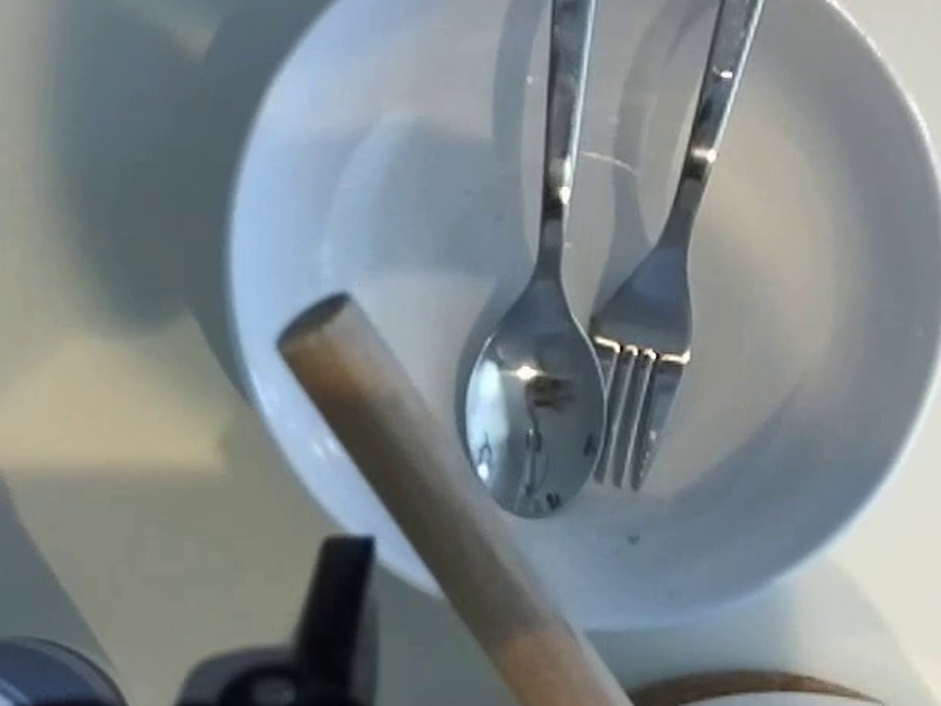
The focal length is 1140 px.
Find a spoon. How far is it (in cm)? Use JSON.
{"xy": [535, 424], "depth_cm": 30.7}
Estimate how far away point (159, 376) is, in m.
0.318
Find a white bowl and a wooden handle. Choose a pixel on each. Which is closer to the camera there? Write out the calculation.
White bowl: pixel (817, 262), depth ≈ 31.3 cm
Wooden handle: pixel (479, 575), depth ≈ 16.0 cm
Depths: 16.0 < 31.3
Answer: wooden handle
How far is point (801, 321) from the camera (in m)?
0.317
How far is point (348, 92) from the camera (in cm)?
28.4
